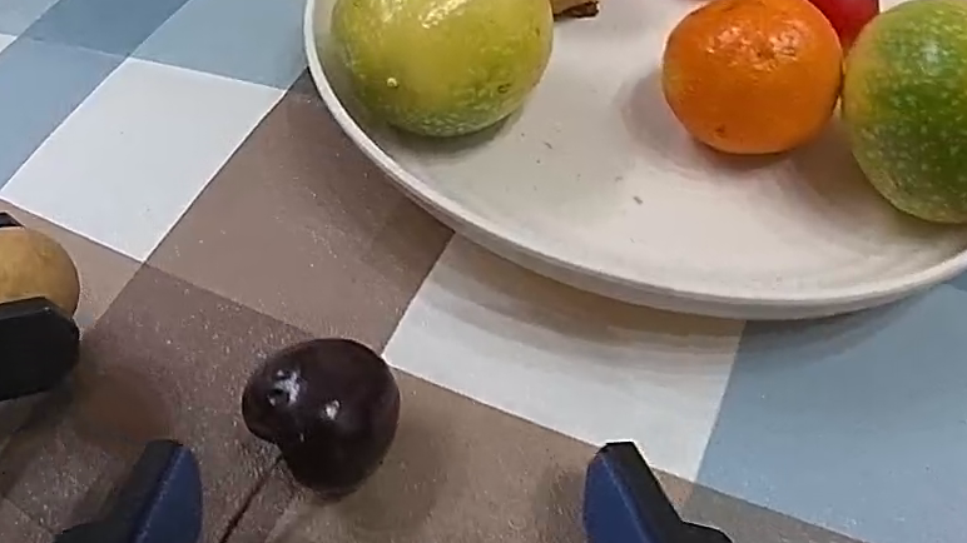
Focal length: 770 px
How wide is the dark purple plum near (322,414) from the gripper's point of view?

2.6 cm

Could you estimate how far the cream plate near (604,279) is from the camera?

12.7 cm

